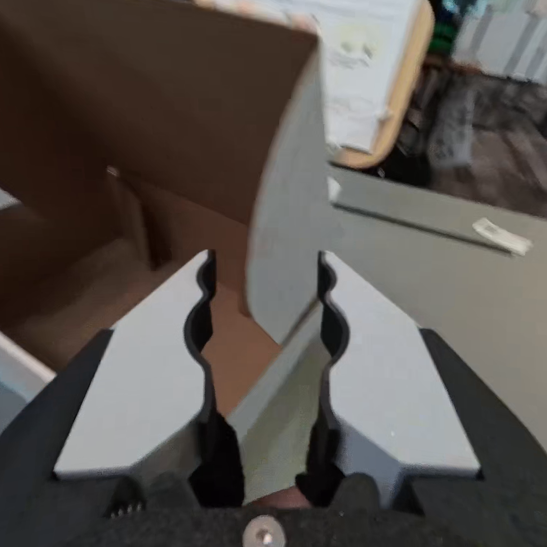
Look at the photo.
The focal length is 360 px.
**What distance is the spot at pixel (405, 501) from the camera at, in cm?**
Approximately 6.1 cm.

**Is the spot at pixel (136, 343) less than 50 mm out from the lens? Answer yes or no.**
No.

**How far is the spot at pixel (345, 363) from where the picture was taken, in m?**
Approximately 0.082 m.

